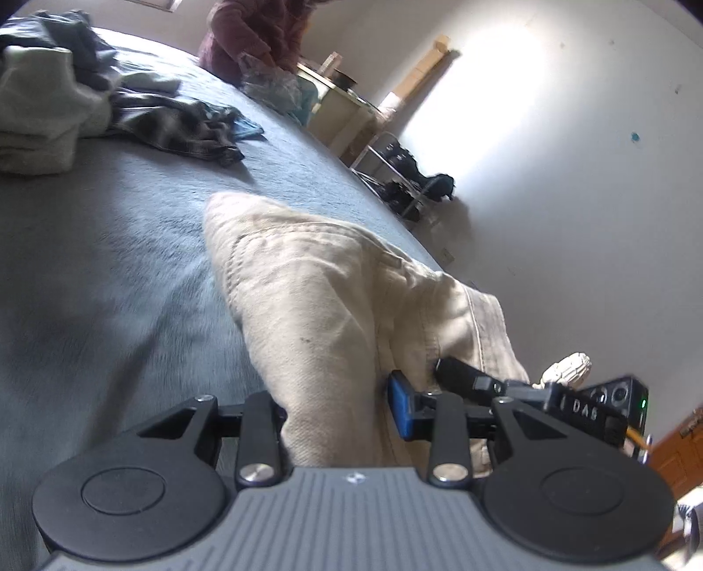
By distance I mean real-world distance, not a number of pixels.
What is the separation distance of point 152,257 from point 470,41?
2.140 m

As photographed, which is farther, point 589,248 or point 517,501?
point 589,248

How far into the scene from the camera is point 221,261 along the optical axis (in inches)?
5.26

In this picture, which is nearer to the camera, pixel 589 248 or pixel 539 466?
pixel 539 466

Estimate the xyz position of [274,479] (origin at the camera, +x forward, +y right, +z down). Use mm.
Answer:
(61, -18, 38)

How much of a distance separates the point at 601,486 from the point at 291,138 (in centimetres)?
85.4

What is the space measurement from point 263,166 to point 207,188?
18.6 cm

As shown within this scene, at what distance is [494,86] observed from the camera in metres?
1.431

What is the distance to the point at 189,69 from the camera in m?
0.732

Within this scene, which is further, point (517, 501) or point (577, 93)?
point (577, 93)

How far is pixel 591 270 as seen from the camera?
1325 mm

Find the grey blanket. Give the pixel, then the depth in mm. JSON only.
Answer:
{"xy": [101, 264], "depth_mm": 188}

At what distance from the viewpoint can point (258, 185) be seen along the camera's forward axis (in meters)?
0.446

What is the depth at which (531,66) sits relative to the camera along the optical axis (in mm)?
1275

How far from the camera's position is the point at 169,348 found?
190 millimetres

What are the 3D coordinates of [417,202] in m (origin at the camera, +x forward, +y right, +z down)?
(1.655, 0.319, -0.526)

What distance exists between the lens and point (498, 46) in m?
1.348

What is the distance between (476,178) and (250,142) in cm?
139.9
